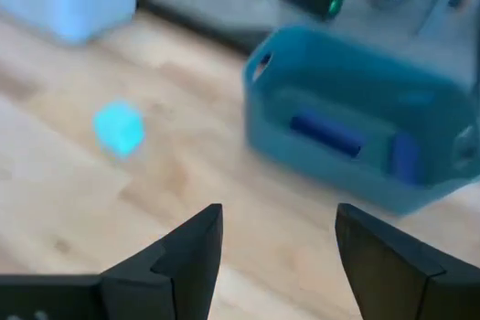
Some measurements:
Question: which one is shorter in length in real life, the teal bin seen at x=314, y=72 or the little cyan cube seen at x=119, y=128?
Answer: the little cyan cube

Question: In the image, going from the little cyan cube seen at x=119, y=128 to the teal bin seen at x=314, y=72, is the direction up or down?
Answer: up

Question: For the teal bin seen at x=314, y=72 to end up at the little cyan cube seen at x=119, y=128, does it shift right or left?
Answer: left

